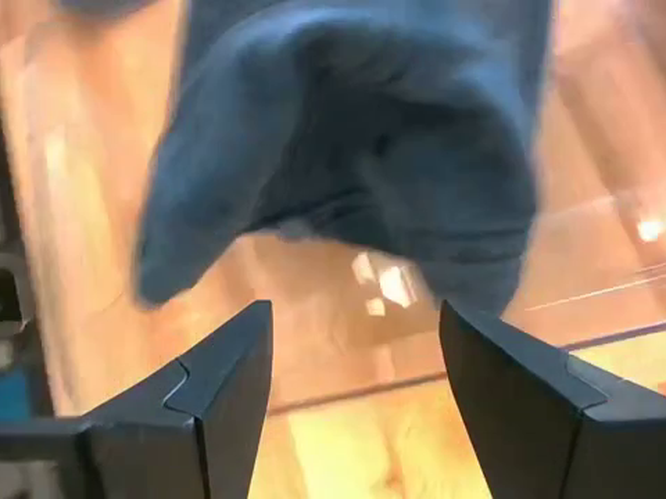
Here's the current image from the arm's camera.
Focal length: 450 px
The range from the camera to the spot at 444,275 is 0.172 m.
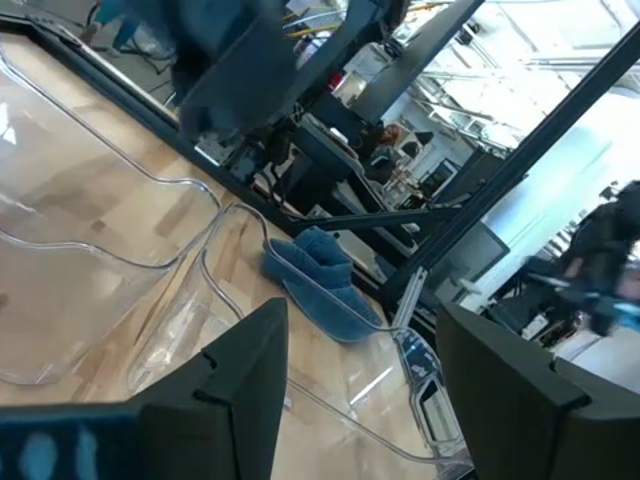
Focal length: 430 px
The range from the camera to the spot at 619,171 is 2.665 m.
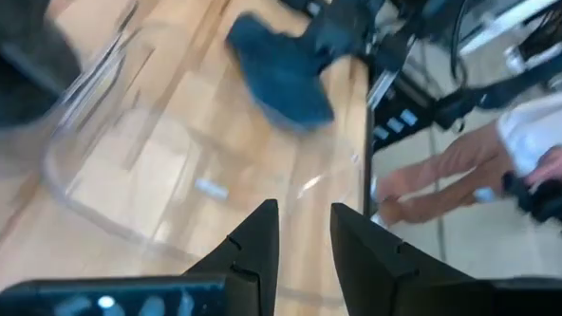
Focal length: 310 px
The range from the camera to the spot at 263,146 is 0.418 m.
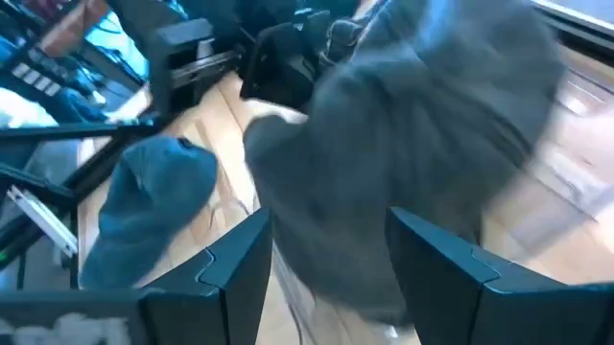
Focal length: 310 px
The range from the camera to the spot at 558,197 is 0.280 m.
